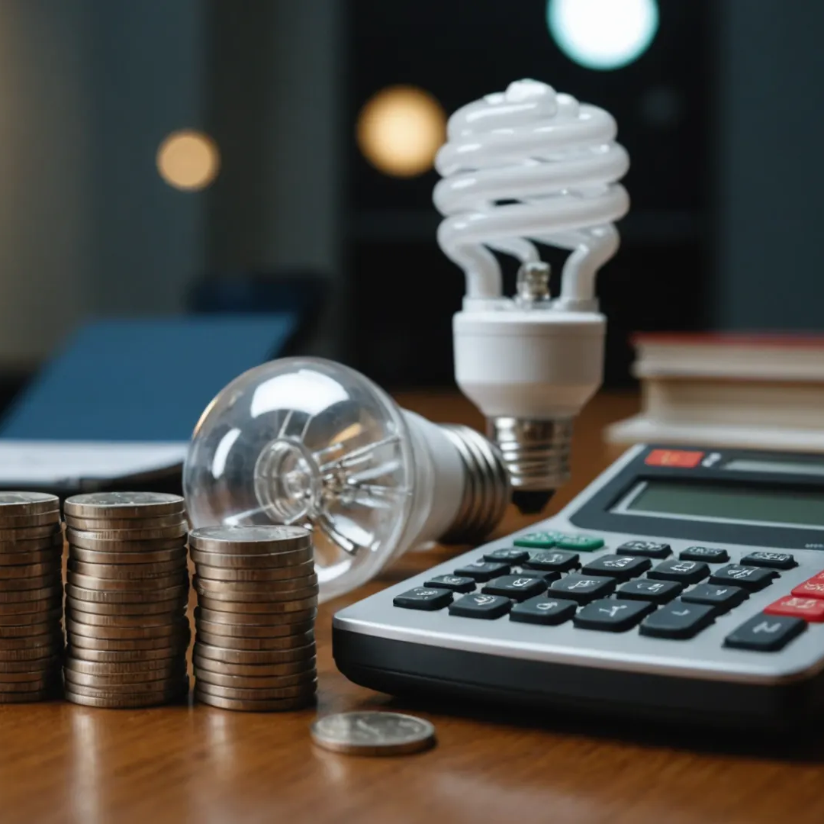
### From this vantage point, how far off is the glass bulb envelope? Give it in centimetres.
53.9 cm

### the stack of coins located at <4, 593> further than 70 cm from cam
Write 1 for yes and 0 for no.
0

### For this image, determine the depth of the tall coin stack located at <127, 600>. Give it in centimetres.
44.8 cm

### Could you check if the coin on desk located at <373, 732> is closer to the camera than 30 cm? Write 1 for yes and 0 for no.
0

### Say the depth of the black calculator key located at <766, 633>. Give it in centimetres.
42.0 cm

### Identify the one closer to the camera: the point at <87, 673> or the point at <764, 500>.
the point at <87, 673>

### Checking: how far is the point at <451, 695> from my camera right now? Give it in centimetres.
44.0 cm

